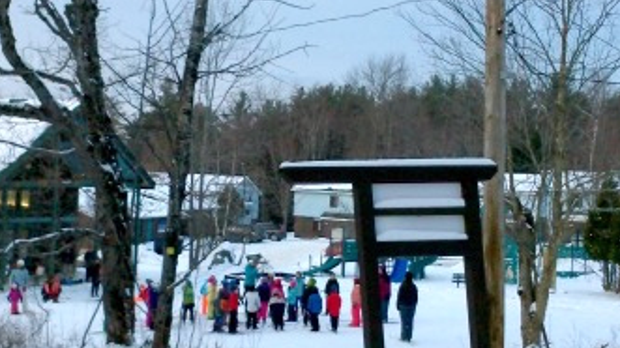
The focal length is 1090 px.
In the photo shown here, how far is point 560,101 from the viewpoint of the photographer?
61.7 ft

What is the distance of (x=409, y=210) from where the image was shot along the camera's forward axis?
17.6 ft

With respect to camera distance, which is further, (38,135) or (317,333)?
(38,135)

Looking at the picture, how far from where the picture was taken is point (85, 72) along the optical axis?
1233 cm

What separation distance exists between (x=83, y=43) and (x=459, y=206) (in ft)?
25.5

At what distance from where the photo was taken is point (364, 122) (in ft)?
165

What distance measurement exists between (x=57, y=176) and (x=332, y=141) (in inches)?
820

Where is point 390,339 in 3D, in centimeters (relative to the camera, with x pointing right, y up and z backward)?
(153, -316, -2081)

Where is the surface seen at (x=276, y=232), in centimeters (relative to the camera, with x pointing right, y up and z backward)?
(-189, -330, -6074)

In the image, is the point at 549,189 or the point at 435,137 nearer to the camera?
the point at 549,189

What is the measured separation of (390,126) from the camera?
44.7 metres

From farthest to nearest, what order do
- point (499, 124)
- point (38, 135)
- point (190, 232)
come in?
point (38, 135), point (190, 232), point (499, 124)

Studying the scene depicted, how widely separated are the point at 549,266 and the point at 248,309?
743cm

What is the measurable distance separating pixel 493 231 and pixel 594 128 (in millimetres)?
13594

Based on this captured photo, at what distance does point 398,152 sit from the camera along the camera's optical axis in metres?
42.0

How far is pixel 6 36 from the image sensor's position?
1214 centimetres

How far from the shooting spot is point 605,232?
41786 mm

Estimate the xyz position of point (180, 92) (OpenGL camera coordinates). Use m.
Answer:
(-1.47, 0.93, -12.29)

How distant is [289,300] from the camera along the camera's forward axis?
2618 centimetres

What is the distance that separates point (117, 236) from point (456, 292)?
24.9 meters

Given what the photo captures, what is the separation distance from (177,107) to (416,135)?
27.4 meters

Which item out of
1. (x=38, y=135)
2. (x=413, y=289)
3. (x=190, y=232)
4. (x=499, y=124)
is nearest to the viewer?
(x=499, y=124)

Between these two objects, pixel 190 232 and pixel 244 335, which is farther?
pixel 244 335
